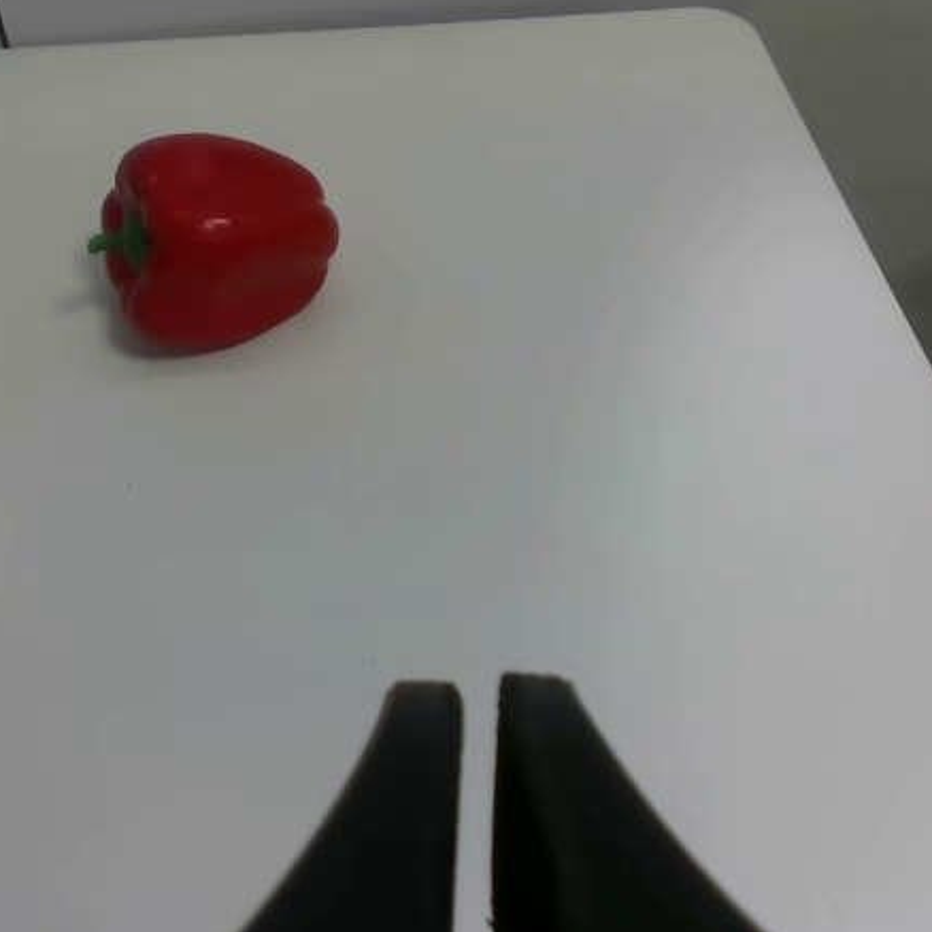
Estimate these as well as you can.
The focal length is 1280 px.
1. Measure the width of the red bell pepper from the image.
About 9.1 cm
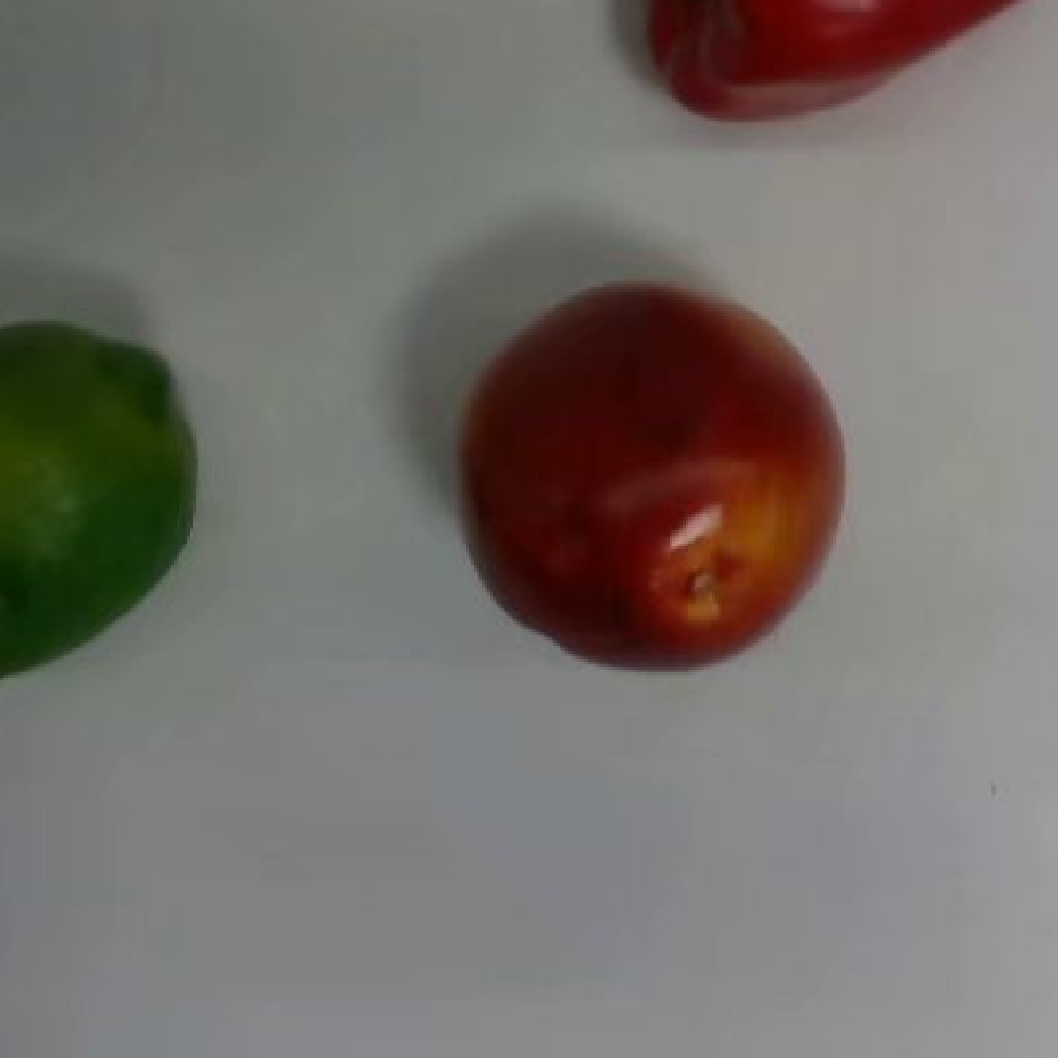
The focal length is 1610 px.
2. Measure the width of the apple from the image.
About 7.2 cm
